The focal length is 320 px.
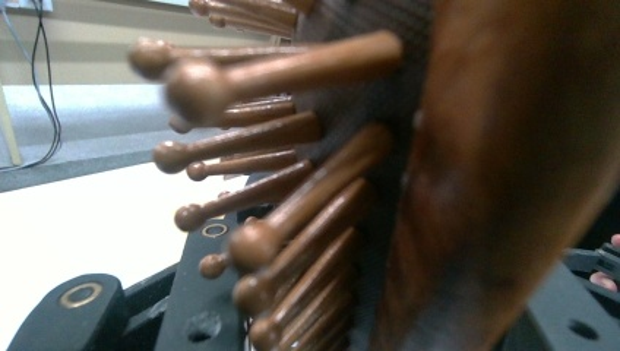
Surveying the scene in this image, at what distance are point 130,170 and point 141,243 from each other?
13.8 centimetres

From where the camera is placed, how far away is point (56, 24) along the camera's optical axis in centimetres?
110.1

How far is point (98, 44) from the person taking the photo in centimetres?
121.4

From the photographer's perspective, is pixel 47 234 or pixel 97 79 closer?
pixel 47 234

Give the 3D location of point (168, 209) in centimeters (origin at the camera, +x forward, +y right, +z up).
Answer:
(35.9, -15.9, -4.0)

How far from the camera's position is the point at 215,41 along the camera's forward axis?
1.481 meters

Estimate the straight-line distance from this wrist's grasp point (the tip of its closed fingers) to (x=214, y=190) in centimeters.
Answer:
32.4

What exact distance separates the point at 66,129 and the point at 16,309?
4.602ft

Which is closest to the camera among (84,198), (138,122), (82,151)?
(84,198)

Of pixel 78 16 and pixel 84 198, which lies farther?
pixel 78 16

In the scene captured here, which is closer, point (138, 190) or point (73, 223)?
point (73, 223)

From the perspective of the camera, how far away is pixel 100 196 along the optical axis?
14.00 inches

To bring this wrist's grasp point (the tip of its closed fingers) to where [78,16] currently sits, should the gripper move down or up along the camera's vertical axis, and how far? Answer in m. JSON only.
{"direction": "up", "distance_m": 0.577}

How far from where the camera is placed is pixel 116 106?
1433 millimetres

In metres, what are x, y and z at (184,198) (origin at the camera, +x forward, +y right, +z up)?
(0.383, -0.150, -0.028)

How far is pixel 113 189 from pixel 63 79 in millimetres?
1145

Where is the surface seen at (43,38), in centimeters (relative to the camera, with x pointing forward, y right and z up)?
(108.9, -91.9, 47.1)

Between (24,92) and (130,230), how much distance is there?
126.9 cm

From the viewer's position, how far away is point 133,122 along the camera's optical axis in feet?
5.039

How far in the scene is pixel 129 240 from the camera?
0.311 m

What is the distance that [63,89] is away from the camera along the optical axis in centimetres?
124.3

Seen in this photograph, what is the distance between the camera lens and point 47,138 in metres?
1.296

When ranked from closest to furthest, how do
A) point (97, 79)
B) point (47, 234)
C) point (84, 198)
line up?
point (47, 234)
point (84, 198)
point (97, 79)

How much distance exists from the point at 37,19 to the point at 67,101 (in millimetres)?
321

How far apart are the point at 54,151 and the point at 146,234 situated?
1340 mm

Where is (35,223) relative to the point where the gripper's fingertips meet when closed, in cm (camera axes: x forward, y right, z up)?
(19.1, -27.4, -4.0)
